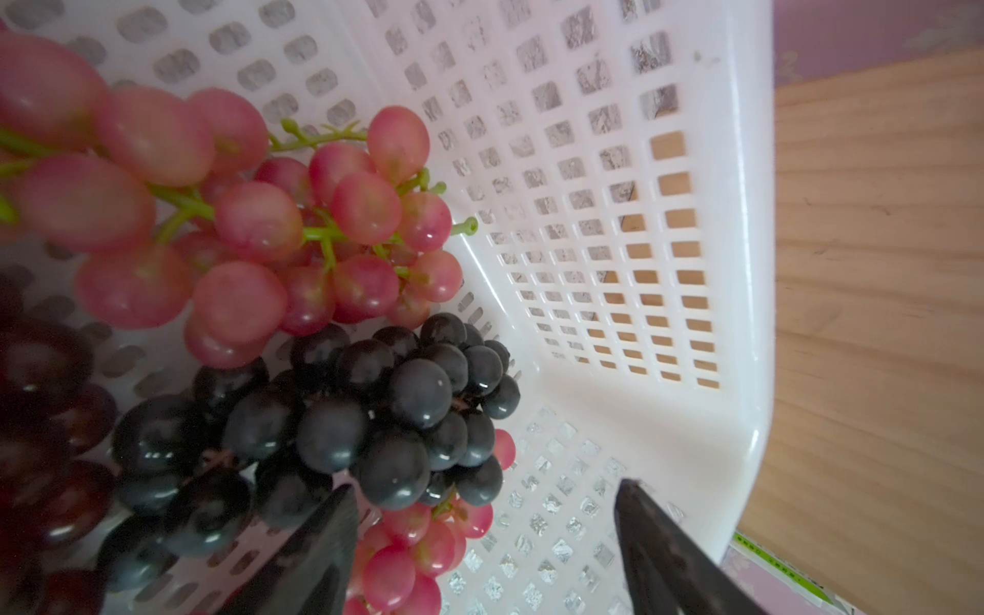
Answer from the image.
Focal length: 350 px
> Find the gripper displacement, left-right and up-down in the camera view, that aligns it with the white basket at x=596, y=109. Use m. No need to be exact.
0.03 m to the right, 0.09 m up.
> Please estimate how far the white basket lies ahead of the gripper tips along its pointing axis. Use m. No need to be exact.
0.04 m.
